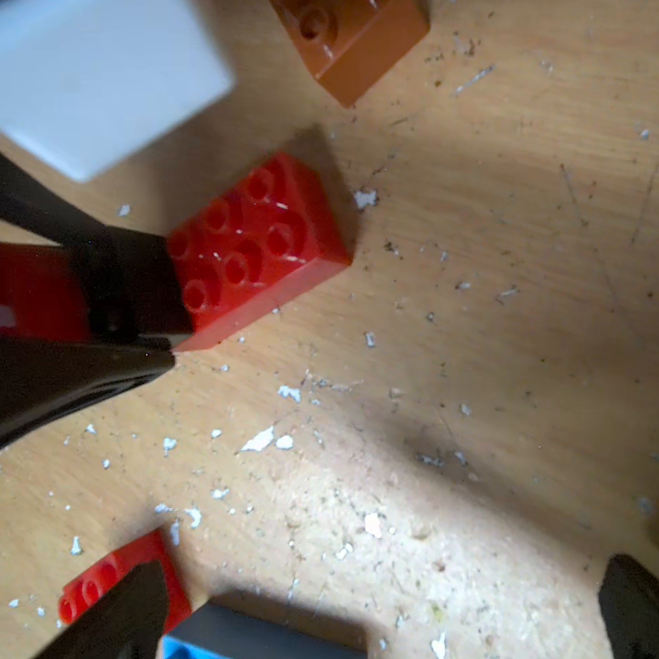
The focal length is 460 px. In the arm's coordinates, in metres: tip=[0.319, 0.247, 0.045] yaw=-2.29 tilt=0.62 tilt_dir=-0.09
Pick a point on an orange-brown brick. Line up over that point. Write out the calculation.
Orange-brown brick: at (347, 11)
Spot straight below the gripper: (426, 518)
Gap right in the image ≈ -0.016 m
Gap up in the image ≈ 0.127 m
Image right, in the arm's axes = (cos(yaw), sin(yaw)) = (cos(-2.29), sin(-2.29)) = (-0.659, -0.752)
Image up, in the arm's axes = (-sin(yaw), cos(yaw)) = (0.752, -0.659)
Move = gap right · image right + gap up · image up = -0.016 · (-0.659, -0.752) + 0.127 · (0.752, -0.659) = (0.106, -0.072) m
Target = tip + move = (0.319, 0.247) + (0.106, -0.072) = (0.425, 0.175) m
Length of the move = √(0.106² + (-0.072)²) = 0.128 m
Already lined up (within 0.02 m)? 0.128 ≥ 0.02, so no
